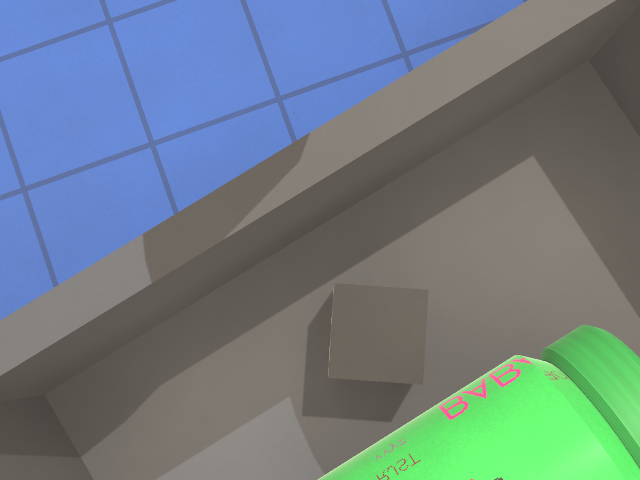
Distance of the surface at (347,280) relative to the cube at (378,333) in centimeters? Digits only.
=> 3
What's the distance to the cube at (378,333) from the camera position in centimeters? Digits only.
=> 25
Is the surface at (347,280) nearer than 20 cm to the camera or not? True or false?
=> False.
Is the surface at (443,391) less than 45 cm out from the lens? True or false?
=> True.
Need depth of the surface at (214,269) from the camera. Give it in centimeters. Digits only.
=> 24
